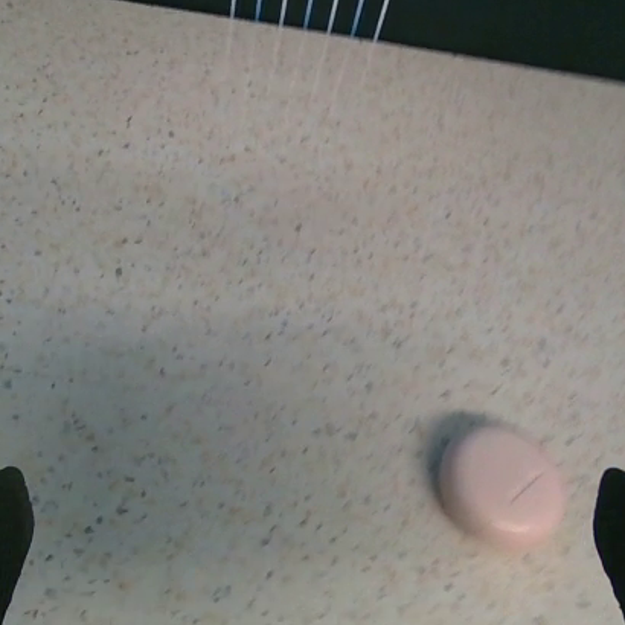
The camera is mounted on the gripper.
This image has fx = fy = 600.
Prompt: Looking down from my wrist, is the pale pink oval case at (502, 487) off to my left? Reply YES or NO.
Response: NO

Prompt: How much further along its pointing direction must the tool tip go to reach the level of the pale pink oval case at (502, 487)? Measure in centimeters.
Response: 10.1

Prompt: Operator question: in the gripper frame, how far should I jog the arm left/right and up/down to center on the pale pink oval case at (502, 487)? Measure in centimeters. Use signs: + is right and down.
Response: 7.3, 9.9

